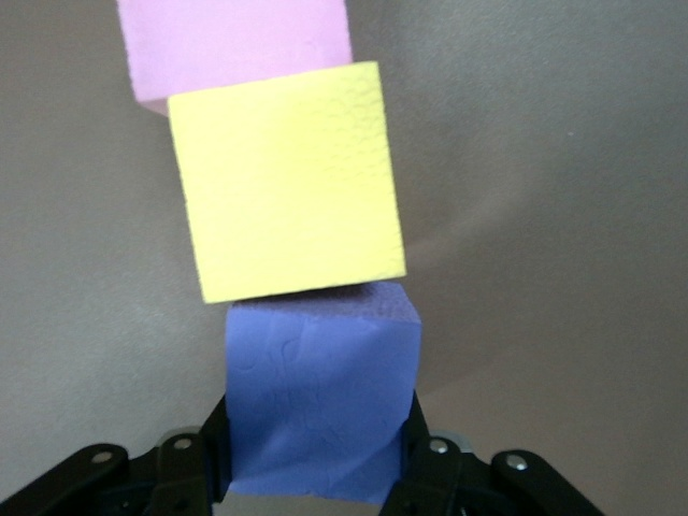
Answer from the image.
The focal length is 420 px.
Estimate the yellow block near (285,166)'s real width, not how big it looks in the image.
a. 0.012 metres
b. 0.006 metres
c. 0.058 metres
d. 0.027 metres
c. 0.058 metres

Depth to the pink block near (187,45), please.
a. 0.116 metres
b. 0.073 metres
a. 0.116 metres

